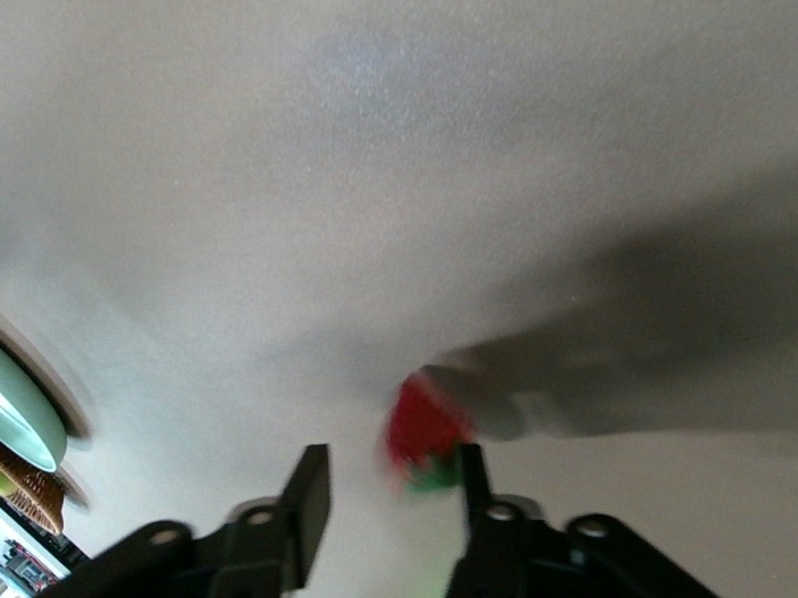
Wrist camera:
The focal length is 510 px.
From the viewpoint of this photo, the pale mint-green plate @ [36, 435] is 17.1 inches away.
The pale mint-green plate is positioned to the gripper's left.
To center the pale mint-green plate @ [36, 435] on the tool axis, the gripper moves 12.7 inches left and 4.0 inches down.
